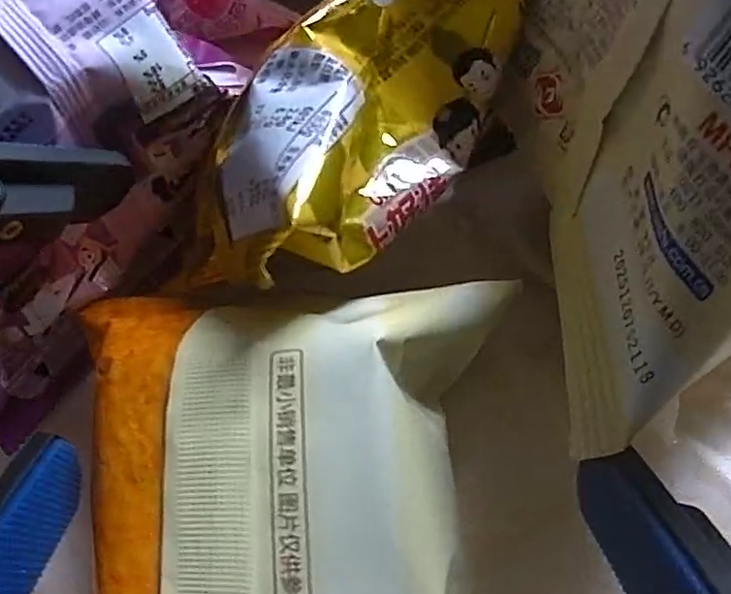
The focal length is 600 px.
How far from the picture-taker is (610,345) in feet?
0.33

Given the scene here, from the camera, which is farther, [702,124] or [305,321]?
[305,321]

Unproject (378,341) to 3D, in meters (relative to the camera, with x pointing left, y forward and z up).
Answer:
(-0.002, 0.103, -0.008)

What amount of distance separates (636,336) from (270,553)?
0.07 meters

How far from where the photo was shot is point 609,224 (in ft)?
0.33

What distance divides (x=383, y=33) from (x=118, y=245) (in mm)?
80

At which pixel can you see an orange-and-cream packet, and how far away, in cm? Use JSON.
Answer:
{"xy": [324, 485], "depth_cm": 9.1}

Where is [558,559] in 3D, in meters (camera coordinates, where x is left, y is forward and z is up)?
(-0.039, 0.105, -0.052)

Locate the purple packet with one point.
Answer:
[72,1]

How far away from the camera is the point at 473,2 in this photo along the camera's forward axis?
120 millimetres

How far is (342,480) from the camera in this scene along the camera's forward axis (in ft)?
0.30

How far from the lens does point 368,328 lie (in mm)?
104

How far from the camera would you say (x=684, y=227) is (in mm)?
83

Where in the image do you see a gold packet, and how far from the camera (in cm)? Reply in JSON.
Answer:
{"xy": [372, 117], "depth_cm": 11.4}

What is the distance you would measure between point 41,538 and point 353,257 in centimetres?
7.6

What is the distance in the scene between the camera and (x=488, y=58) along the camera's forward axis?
12.6 cm

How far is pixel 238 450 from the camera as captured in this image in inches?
3.69

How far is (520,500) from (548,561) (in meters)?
0.01
